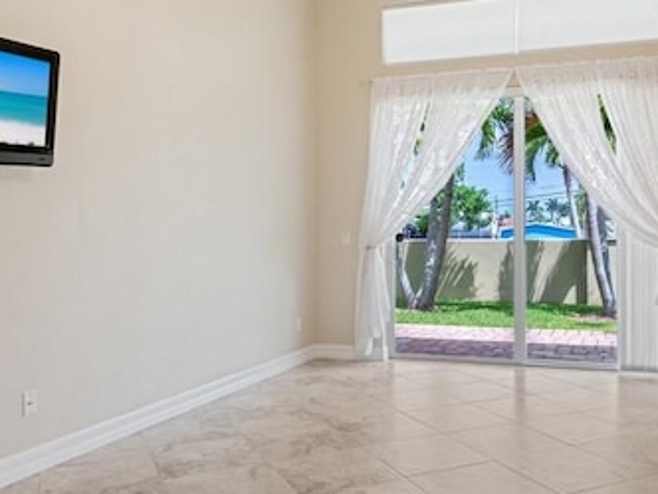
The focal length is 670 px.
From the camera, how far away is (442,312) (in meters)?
6.22

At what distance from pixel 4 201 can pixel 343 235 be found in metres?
3.43

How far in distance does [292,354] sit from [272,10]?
2959 mm

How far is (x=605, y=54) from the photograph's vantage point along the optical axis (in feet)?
17.7

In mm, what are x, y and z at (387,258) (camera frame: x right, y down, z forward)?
(563, 113, 6275)

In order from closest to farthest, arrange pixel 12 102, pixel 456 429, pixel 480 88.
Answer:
pixel 12 102, pixel 456 429, pixel 480 88

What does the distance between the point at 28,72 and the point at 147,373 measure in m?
1.91

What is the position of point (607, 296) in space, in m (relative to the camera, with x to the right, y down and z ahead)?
(2.39, 0.42, 5.54)

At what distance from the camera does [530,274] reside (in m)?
5.82

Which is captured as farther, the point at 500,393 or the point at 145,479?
the point at 500,393

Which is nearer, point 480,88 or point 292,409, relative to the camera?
point 292,409

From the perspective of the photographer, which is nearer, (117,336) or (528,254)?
(117,336)

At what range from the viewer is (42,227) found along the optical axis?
3.56 meters

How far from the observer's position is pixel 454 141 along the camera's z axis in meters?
5.85

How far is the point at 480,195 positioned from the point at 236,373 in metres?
2.65

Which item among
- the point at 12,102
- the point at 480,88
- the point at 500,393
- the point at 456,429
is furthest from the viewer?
the point at 480,88

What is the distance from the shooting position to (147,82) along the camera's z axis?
432cm

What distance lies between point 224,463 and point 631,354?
3576mm

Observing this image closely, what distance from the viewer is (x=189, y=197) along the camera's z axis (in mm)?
4677

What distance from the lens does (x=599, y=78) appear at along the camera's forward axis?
5.35m

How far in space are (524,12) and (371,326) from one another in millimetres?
3076

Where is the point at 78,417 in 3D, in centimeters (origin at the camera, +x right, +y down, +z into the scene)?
(-136, 94, 380)

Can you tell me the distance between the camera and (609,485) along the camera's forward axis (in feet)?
9.87
